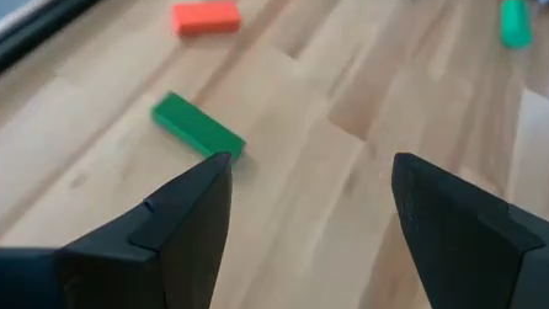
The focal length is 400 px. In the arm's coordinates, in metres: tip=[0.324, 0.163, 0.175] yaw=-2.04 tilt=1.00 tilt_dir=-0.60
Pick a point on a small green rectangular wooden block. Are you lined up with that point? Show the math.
Small green rectangular wooden block: at (177, 116)
Going straight down, the gripper lands at: (240, 303)
Gap right in the picture ≈ -0.059 m
Gap up in the picture ≈ 0.127 m
Picture right, in the arm's axes = (cos(yaw), sin(yaw)) = (cos(-2.04), sin(-2.04)) = (-0.452, -0.892)
Picture up, in the arm's axes = (-sin(yaw), cos(yaw)) = (0.892, -0.452)
Move = gap right * picture right + gap up * picture up = -0.059 * (-0.452, -0.892) + 0.127 * (0.892, -0.452) = (0.140, -0.005) m
Target = tip + move = (0.324, 0.163) + (0.140, -0.005) = (0.464, 0.158) m
Length of the move = sqrt(0.140^2 + (-0.005)^2) = 0.140 m
Lined up (within 0.02 m)? 0.140 >= 0.02, so no
